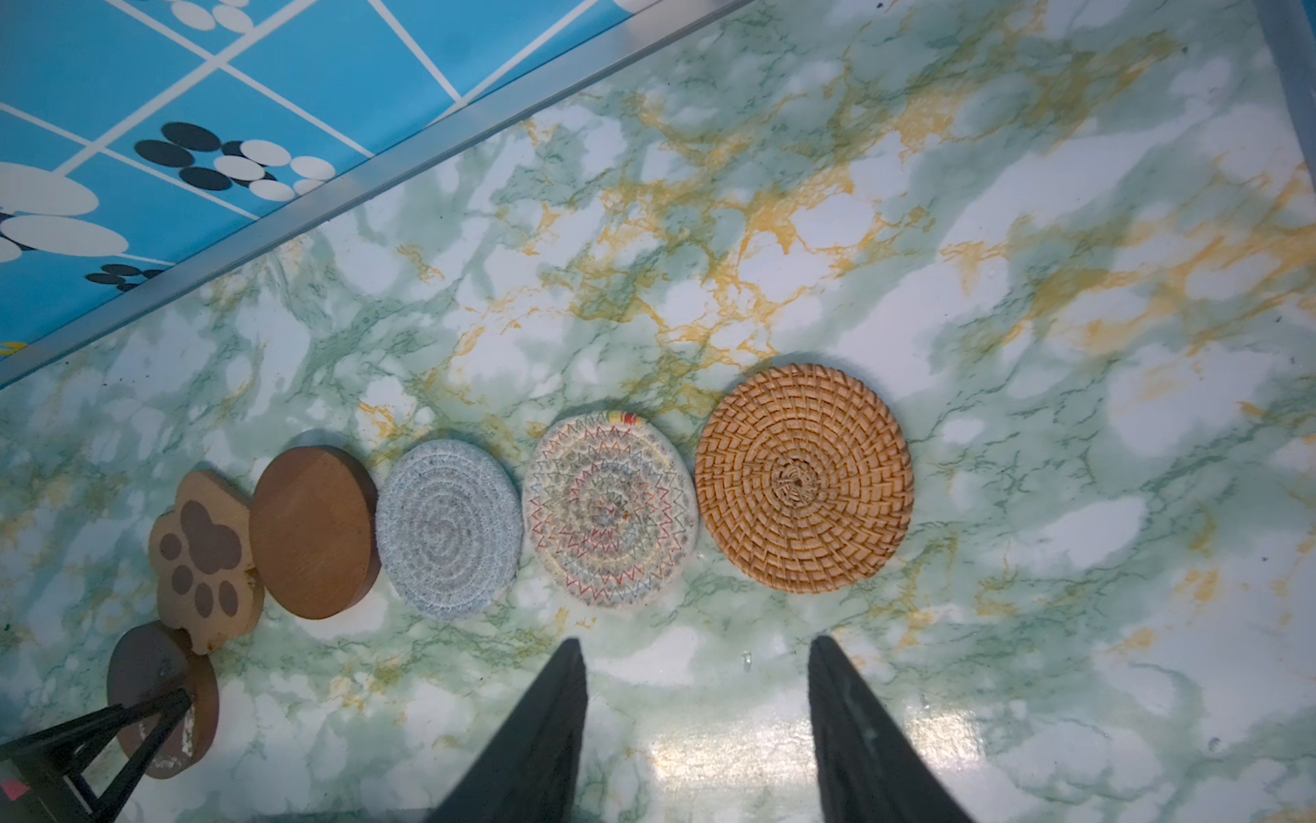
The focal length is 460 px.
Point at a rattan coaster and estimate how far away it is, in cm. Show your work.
Location: (802, 467)
Opposite edges: (702, 513), (905, 445)
Span in pixels = √((905 - 702)² + (513 - 445)²) = 214 px
Real span ≈ 10.2 cm
Distance = focal length · real span / span in pixels = 460 · 10.2 / 214 = 21.9 cm
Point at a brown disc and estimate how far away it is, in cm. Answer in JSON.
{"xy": [312, 504], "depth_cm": 29.8}
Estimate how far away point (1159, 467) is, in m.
0.197
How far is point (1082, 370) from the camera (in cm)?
20.3
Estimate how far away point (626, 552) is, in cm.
24.8
